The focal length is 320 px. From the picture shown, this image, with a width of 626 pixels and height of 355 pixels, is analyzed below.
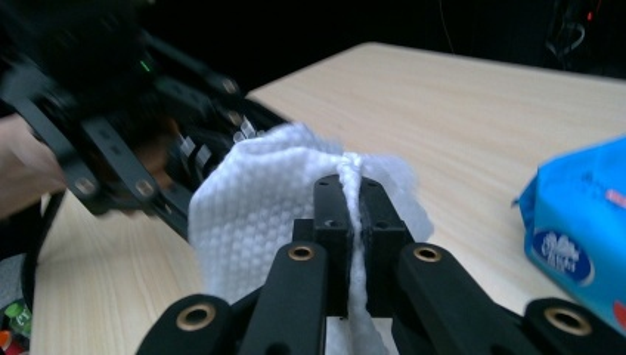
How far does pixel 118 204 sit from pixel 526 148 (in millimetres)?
332

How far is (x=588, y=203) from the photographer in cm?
17.1

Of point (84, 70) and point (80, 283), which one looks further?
point (80, 283)

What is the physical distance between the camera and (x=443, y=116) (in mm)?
377

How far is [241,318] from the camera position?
0.204 ft

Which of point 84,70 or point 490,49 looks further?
point 490,49

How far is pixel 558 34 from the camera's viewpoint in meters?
1.429

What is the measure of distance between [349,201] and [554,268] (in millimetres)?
165

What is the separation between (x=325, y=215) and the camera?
8.0 cm

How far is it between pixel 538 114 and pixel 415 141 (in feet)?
0.442

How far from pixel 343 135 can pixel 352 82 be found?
0.163m

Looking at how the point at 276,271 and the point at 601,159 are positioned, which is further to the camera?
the point at 601,159

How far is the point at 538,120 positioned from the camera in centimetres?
33.5

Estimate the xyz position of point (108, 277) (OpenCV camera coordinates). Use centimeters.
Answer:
(-17.5, 8.5, 27.3)

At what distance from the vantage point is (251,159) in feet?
0.346

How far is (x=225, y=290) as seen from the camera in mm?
112

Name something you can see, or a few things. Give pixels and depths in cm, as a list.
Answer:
- bunched white wet wipe (257, 206): 10.7 cm

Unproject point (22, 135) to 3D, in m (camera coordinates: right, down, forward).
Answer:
(-0.167, -0.024, 0.183)
